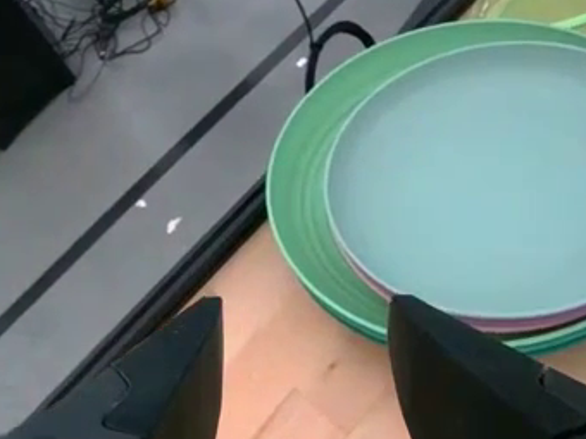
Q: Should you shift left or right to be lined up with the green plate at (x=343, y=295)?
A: right
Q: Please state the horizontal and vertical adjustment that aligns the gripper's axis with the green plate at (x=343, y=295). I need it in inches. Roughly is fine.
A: right: 2 inches / down: 4 inches
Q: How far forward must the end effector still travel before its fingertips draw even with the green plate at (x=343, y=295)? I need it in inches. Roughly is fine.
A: 8 inches
